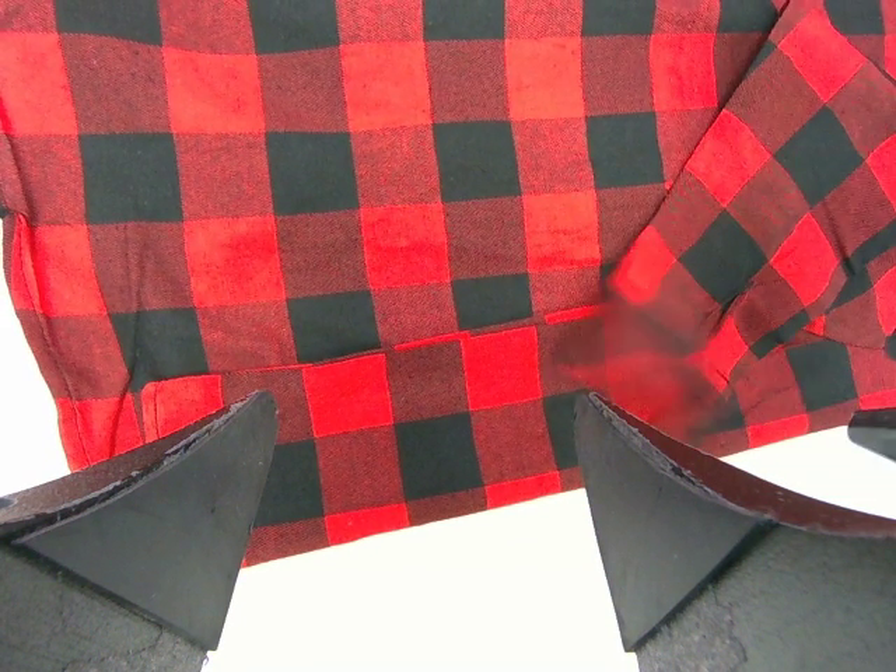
Would you say the flannel near (422, 220) is less than 300 mm from the gripper's fingertips?
Answer: Yes
